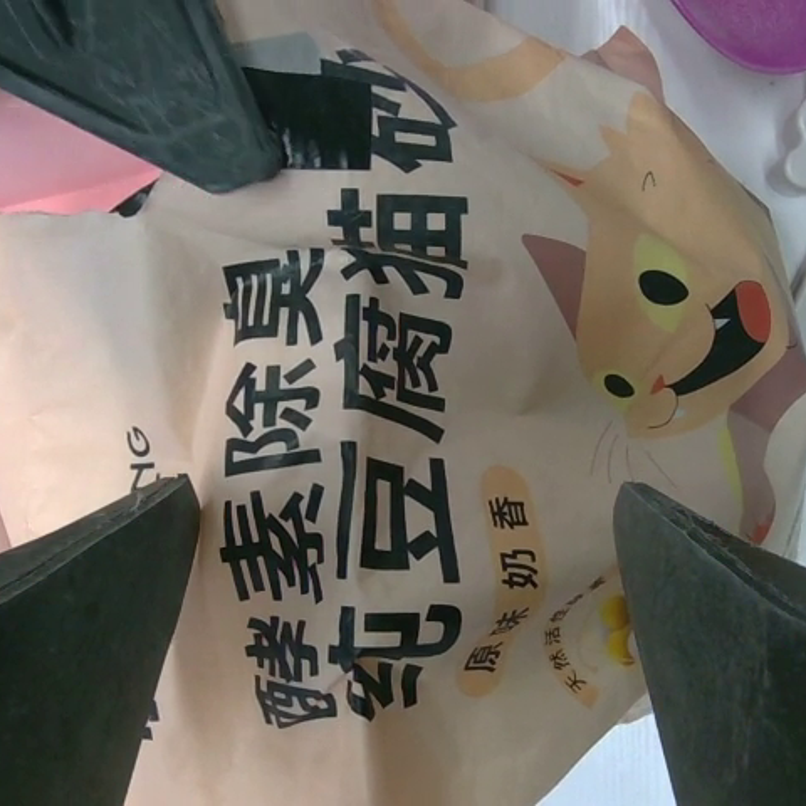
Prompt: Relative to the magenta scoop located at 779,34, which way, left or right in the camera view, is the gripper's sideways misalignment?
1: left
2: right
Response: 1

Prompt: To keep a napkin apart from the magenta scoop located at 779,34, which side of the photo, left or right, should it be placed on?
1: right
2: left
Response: 2

